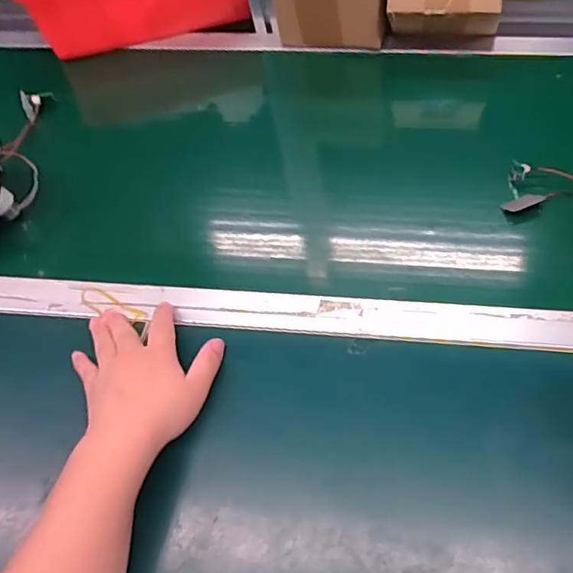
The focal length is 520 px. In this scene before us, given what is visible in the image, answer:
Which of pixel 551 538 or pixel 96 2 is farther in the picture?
pixel 96 2

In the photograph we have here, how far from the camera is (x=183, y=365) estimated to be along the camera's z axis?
1.442ft

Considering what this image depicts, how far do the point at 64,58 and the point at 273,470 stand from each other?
2.189 ft

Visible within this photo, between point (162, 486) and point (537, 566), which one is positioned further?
point (162, 486)

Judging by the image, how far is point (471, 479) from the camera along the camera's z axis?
0.358 m

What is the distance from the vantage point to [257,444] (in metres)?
0.408

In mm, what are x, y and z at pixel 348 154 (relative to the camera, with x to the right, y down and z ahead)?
(108, -214, 903)

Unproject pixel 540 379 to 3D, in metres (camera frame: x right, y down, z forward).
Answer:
(0.208, 0.076, 0.397)

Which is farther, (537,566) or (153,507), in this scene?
(153,507)

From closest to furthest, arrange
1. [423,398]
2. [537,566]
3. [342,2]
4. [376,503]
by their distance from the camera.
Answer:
[537,566]
[376,503]
[423,398]
[342,2]

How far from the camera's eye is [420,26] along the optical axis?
2.266 ft

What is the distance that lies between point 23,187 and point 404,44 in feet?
1.630

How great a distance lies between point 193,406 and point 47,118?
1.593ft

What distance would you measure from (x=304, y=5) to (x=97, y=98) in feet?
1.181

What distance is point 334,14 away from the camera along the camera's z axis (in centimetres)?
70.9

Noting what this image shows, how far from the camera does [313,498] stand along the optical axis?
37.6 centimetres

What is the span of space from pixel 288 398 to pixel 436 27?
1.721ft

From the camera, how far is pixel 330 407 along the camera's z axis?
0.419 metres

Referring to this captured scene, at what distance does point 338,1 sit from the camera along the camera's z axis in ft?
2.276

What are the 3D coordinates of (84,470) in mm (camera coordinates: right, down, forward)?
(-133, 126, 368)

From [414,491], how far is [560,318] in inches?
7.90

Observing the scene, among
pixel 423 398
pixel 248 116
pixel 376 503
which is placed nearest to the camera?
pixel 376 503

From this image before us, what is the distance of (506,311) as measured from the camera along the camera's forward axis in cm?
44.1
